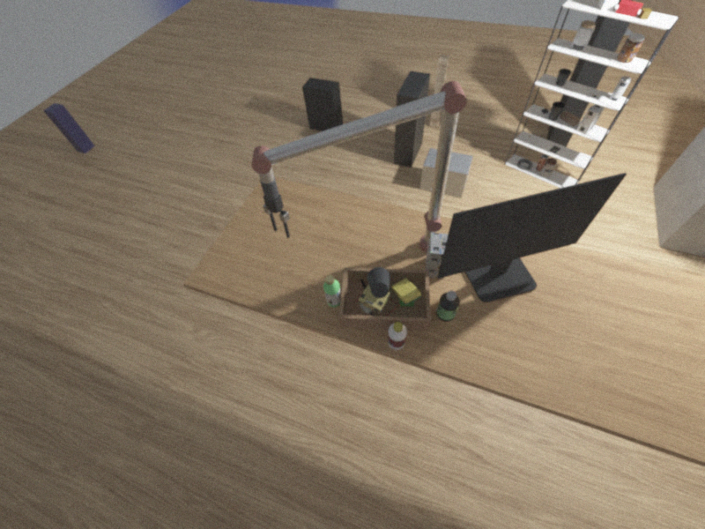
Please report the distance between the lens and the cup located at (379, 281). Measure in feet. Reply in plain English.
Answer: Depth: 4 ft.
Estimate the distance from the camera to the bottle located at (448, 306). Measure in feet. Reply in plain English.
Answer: It's about 4 ft away.
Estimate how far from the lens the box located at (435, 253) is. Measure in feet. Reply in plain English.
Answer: Around 4 ft.
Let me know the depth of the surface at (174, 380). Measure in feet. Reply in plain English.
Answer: 7 ft or so.
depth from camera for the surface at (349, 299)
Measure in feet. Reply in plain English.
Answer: 4 ft.
